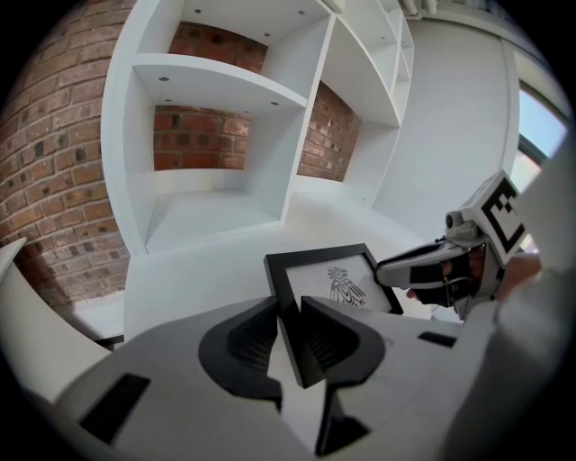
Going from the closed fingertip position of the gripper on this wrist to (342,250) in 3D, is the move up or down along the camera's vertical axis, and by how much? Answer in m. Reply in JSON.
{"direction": "up", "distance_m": 0.029}

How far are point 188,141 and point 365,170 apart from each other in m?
0.893

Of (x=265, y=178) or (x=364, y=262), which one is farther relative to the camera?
(x=265, y=178)

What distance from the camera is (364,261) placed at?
16.0cm

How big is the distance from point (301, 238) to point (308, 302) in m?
0.193

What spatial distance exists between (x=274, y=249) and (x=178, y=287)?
0.154 metres

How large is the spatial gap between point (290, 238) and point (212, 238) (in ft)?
0.481

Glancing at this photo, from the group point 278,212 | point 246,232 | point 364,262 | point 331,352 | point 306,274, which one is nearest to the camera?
point 331,352

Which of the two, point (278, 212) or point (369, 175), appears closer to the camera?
point (278, 212)

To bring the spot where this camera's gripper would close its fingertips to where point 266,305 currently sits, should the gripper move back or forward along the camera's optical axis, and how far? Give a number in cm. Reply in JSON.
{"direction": "back", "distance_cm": 1.8}

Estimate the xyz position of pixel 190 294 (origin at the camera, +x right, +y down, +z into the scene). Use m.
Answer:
(-0.112, 0.075, 0.130)

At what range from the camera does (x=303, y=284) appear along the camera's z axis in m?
0.125

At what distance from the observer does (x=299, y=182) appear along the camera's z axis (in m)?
0.606

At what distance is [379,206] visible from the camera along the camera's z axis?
0.721m

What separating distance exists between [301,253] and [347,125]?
0.992 meters

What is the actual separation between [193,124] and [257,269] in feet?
1.512

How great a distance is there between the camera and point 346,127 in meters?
0.718

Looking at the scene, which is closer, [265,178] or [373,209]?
[265,178]

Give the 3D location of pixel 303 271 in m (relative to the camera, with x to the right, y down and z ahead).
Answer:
(0.017, 0.041, 0.132)

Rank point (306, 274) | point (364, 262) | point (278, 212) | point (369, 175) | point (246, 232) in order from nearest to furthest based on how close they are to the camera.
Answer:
point (306, 274), point (364, 262), point (246, 232), point (278, 212), point (369, 175)

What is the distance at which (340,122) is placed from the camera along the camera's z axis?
66.6 centimetres

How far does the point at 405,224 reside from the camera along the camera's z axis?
62.3 cm

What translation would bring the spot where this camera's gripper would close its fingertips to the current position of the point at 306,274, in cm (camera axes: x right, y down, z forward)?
(1.2, -1.0, 2.2)

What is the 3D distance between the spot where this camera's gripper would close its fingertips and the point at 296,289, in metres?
0.012

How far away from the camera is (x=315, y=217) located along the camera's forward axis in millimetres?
405

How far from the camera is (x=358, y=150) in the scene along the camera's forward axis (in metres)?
0.729

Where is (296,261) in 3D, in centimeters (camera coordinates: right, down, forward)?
(1.0, 3.1, 13.4)
